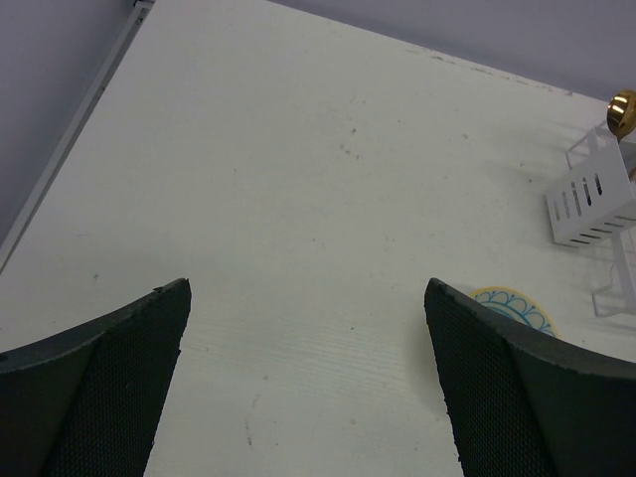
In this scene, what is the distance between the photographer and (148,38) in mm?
510

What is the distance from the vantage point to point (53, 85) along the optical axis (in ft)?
1.46

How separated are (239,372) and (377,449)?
14.7 centimetres

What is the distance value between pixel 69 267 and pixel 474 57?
2.106 ft

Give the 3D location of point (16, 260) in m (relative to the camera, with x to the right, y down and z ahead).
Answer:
(-0.296, 0.018, 0.368)

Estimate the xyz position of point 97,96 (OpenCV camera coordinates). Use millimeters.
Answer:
(-278, -178, 470)

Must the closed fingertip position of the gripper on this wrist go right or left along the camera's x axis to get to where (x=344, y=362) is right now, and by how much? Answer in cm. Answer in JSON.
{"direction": "right", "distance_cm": 2.8}

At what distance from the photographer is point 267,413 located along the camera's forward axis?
354 mm

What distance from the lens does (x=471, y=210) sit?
1.621 feet

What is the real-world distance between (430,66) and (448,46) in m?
0.06

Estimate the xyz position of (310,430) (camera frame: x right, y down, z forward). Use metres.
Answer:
(-0.013, 0.174, 0.355)

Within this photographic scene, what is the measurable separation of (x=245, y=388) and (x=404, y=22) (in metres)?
0.56

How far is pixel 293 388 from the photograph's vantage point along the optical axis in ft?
1.21

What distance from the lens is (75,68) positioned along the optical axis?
0.47 meters

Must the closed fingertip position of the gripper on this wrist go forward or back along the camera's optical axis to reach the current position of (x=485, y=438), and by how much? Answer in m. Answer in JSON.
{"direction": "back", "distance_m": 0.053}

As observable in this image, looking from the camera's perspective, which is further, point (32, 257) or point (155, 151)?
point (155, 151)

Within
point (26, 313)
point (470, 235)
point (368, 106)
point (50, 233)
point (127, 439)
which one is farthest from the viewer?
point (368, 106)

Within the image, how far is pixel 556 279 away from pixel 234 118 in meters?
0.45

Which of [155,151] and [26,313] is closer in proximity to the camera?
[26,313]

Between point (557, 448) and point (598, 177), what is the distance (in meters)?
0.47

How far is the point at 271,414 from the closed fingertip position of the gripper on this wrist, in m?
0.25

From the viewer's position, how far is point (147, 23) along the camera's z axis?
520 mm

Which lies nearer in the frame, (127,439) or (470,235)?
(127,439)

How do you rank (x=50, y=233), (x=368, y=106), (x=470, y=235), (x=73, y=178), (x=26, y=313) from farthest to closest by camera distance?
(x=368, y=106) → (x=470, y=235) → (x=73, y=178) → (x=50, y=233) → (x=26, y=313)

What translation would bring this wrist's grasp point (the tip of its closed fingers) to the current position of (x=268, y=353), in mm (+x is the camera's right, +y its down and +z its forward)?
(-46, 84, 228)

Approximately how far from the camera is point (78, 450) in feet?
0.27

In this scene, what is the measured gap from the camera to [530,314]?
397 millimetres
